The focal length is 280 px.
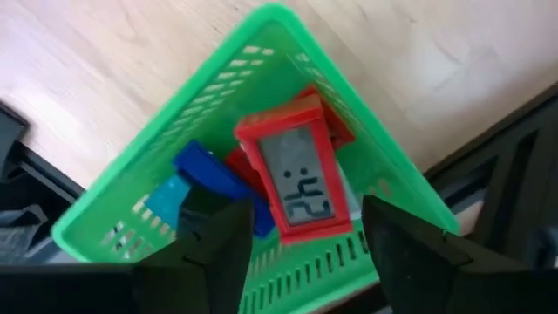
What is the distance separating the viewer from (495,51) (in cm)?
13.7

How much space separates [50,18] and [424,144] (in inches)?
8.67

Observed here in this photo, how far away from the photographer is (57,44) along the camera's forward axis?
16.0cm

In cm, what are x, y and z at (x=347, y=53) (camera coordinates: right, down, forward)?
(3.4, -5.3, 14.5)

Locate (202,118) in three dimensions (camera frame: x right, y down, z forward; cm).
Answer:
(-4.5, -2.2, 15.9)

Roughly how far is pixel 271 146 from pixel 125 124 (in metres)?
0.109

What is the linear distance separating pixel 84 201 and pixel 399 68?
17.1 cm

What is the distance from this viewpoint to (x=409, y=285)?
7.4 cm

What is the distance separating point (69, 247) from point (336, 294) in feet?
0.467

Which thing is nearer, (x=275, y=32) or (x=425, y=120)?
(x=275, y=32)

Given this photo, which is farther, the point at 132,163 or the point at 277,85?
the point at 277,85

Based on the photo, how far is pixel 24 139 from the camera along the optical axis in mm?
190

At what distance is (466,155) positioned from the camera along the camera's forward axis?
0.509ft

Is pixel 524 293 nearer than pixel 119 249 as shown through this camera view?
Yes

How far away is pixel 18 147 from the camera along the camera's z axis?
0.626 ft

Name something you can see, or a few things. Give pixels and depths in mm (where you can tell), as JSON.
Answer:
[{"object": "green tray", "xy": [166, 157]}, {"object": "red digital clock", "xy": [296, 178], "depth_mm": 130}]

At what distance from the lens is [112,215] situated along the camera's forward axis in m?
0.162

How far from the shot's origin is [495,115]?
150 millimetres
